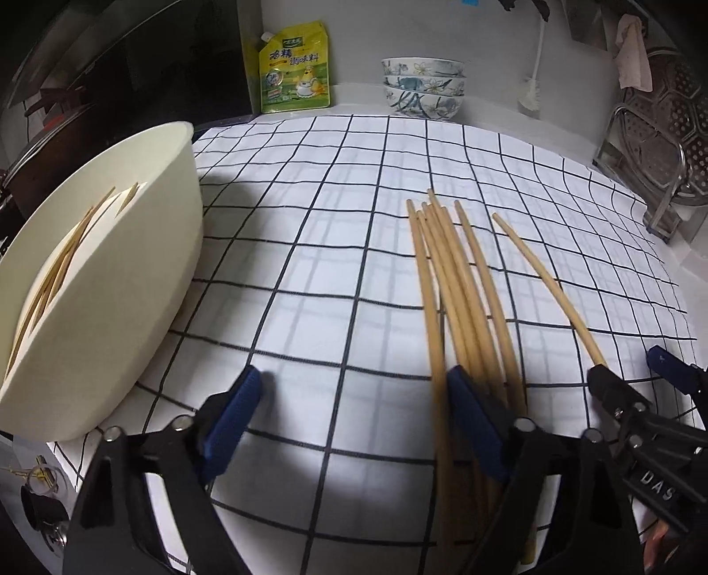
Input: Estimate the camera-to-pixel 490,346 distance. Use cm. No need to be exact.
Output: 12
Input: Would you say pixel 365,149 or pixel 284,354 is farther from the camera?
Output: pixel 365,149
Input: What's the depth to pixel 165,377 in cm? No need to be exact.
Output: 12
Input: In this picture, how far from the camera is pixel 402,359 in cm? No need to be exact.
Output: 13
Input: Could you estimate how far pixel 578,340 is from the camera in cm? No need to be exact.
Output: 13
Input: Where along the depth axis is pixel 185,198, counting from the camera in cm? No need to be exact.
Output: 12
